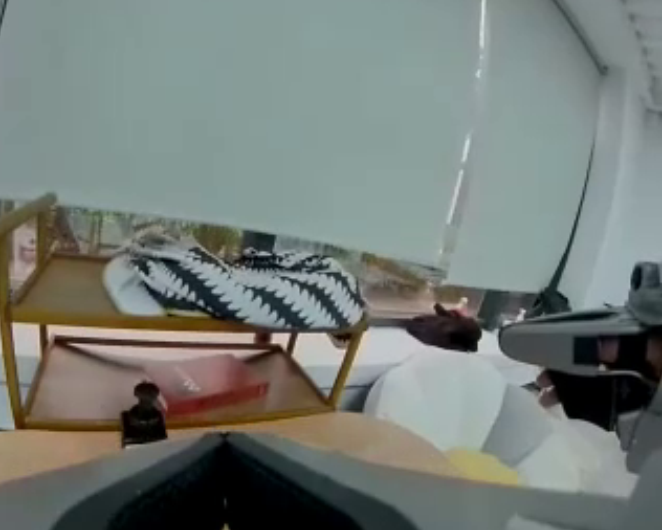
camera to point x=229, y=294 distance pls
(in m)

About 0.444m.

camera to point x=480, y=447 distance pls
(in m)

About 1.136m.

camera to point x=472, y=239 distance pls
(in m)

About 1.570m.

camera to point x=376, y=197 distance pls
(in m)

About 1.186m.

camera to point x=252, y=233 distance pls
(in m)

About 1.082m.

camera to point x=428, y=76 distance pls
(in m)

About 1.173m.

